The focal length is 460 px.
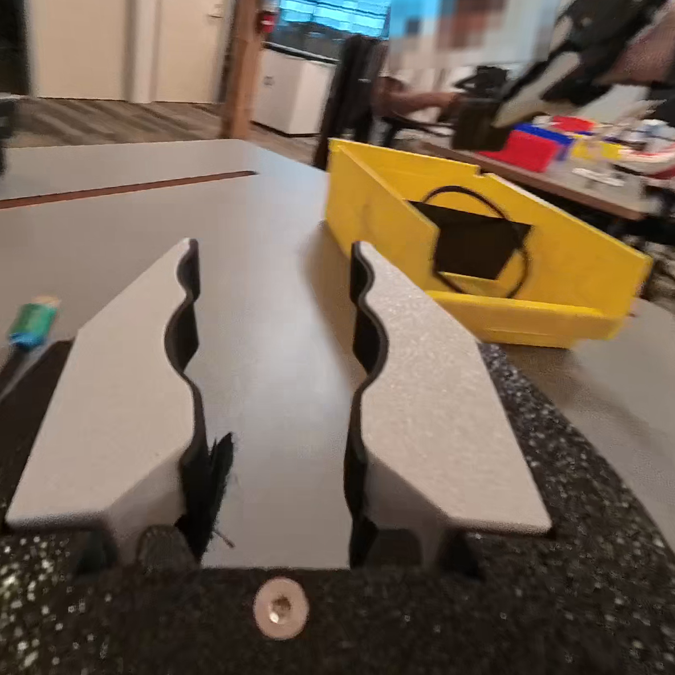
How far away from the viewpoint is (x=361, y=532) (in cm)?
24.1

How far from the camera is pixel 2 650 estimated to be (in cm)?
4.6

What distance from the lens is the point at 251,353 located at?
32.9 centimetres

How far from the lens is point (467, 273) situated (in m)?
0.555

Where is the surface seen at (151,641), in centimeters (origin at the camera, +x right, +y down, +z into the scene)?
(-2.0, 3.1, 4.8)

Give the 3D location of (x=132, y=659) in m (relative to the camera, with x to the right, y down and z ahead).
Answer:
(-0.021, 0.032, 0.047)

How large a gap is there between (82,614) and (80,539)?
12 millimetres

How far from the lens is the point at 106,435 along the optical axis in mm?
71

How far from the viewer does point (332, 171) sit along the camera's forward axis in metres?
0.547

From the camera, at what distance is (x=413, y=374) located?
0.089 meters

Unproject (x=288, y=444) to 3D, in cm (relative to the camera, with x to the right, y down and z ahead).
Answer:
(-3.2, 5.9, 27.2)

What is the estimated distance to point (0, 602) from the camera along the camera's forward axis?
2.04 inches

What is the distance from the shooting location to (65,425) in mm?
71
